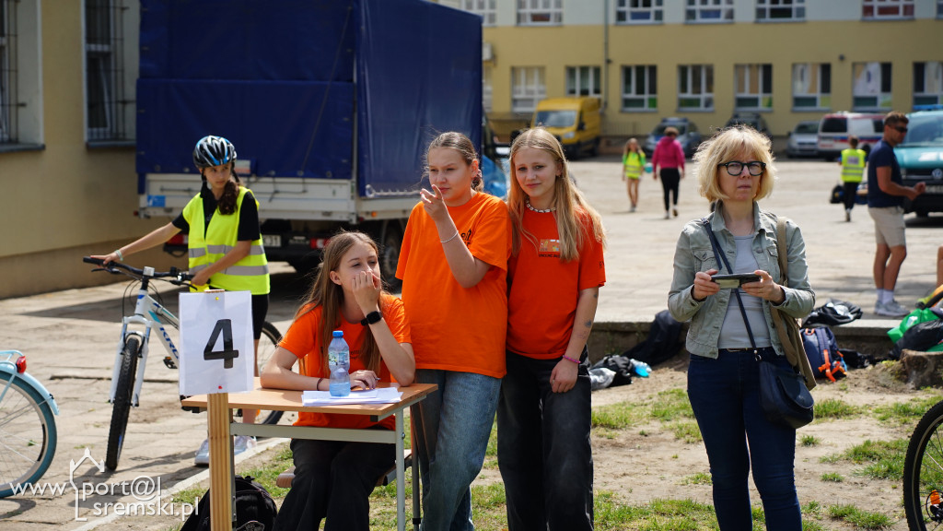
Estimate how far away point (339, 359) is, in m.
4.051
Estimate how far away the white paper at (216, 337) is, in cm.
367.2
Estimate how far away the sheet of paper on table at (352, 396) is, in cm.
390.6
